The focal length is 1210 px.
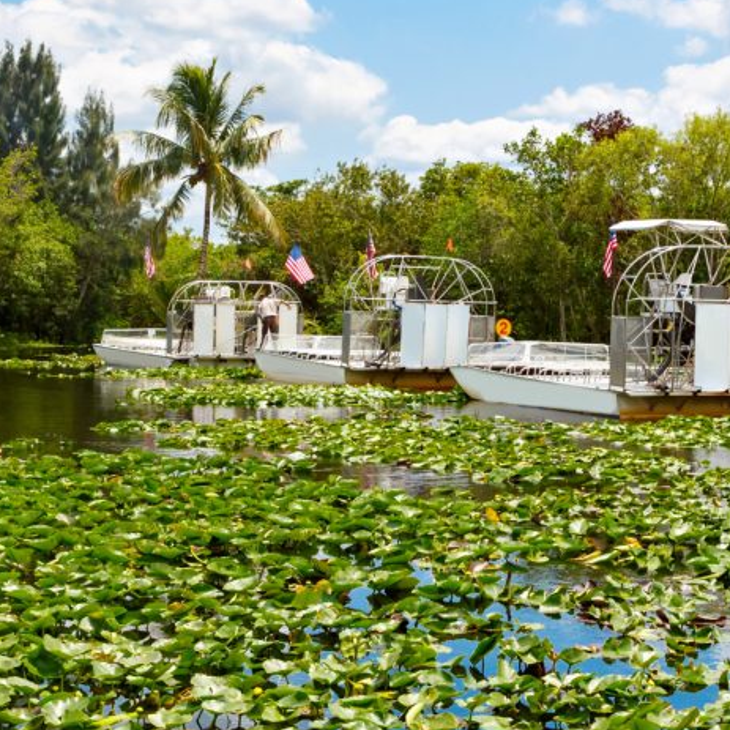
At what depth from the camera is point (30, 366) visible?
1561 inches

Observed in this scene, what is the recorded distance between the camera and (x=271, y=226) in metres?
38.1

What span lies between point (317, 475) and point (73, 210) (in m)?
49.7

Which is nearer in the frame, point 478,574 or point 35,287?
point 478,574

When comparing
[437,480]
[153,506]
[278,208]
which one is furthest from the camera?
[278,208]

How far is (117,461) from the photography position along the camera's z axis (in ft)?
46.0

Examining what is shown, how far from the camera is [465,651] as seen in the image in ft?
23.5

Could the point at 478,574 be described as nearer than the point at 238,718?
No

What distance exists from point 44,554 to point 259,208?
29.6 metres

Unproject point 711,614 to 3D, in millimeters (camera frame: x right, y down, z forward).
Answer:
(2256, 1614, 7942)

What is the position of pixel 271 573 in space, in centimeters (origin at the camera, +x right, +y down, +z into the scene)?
(-65, 145, 863)

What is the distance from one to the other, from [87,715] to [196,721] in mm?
560

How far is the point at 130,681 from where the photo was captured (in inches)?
244

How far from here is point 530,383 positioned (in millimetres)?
24954

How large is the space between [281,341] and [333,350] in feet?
9.36

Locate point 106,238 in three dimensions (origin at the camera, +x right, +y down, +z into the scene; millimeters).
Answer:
(-12624, -6176, 59079)

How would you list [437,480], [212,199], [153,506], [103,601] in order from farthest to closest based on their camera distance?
[212,199] > [437,480] > [153,506] > [103,601]

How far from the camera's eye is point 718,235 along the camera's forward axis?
31556mm

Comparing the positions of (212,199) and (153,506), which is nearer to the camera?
(153,506)

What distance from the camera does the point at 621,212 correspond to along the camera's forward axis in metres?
38.8

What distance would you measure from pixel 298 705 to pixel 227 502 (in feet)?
17.0

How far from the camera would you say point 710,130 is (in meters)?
38.5

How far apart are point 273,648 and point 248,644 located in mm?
143
